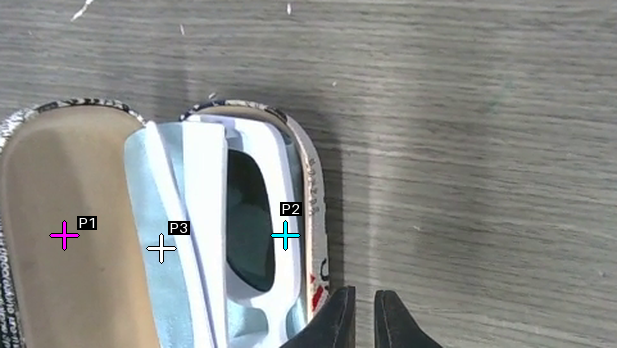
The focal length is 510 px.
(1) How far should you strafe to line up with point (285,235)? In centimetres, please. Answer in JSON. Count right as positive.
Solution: {"right_cm": -2.3}
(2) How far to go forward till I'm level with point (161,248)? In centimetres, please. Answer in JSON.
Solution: {"result_cm": 1.5}
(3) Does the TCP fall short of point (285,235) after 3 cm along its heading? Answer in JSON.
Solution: {"result": false}
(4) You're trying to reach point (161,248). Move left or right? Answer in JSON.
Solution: {"result": "left"}
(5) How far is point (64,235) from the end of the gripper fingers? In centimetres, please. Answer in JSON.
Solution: {"result_cm": 8.8}
